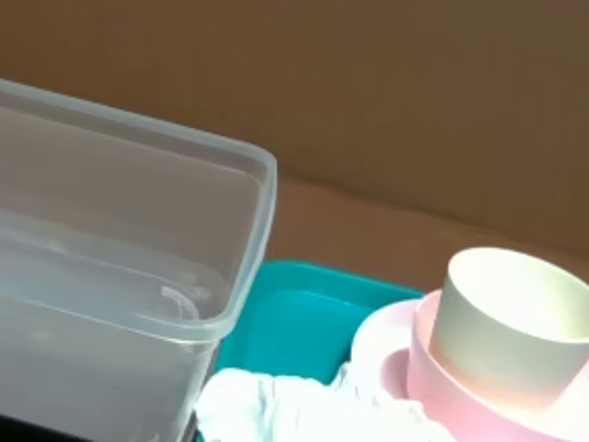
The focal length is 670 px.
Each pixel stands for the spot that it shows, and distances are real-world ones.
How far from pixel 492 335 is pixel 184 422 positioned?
141mm

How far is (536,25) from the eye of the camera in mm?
556

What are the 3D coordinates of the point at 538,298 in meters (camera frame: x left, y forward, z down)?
(-0.123, 0.358, 0.040)

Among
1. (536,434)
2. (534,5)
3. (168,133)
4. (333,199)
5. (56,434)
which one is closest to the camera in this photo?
(56,434)

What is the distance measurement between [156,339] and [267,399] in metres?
0.083

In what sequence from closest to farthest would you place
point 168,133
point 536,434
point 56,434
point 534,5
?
point 56,434, point 536,434, point 168,133, point 534,5

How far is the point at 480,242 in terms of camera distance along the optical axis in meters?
0.608

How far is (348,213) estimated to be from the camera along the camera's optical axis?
591 millimetres

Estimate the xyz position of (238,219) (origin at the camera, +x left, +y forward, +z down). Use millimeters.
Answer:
(34, 401, -1)

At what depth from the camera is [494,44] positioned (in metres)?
0.565

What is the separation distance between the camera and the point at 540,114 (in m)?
0.587

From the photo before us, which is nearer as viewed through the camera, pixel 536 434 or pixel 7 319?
pixel 7 319

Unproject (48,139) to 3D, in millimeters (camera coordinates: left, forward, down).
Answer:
(149, 391, -49)

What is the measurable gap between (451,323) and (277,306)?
13.6 cm

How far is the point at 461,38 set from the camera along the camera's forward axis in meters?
0.565

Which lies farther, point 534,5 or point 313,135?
point 313,135

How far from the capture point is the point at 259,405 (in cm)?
30.4

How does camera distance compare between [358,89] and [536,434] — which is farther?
[358,89]

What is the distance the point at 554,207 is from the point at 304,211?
225 millimetres

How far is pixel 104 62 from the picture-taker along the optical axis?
608mm

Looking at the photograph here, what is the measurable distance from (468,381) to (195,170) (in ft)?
0.605

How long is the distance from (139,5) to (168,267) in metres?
0.276

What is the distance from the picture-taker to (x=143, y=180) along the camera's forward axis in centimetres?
39.7
